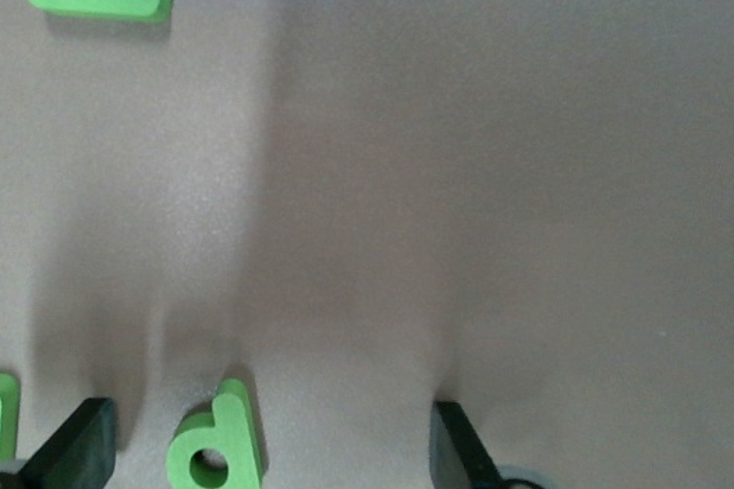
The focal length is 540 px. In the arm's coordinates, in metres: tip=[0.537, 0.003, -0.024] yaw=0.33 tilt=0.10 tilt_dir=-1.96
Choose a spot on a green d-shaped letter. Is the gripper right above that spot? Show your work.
Green d-shaped letter: at (216, 449)
Spot straight below the gripper: (272, 428)
Gap right in the image ≈ -0.012 m
Gap up in the image ≈ 0.008 m (as if seen from straight overhead; perspective puts the point's pixel below the landing spot)
Image right, in the arm's axes = (cos(yaw), sin(yaw)) = (cos(0.33), sin(0.33)) = (0.946, 0.324)
Image up, in the arm's axes = (-sin(yaw), cos(yaw)) = (-0.324, 0.946)
Move = gap right × image right + gap up × image up = -0.012 × (0.946, 0.324) + 0.008 × (-0.324, 0.946) = (-0.014, 0.004) m
Target = tip + move = (0.537, 0.003) + (-0.014, 0.004) = (0.523, 0.007) m
Length of the move = √((-0.014)² + 0.004²) = 0.015 m
Lined up (within 0.02 m)? 0.015 < 0.02, so yes
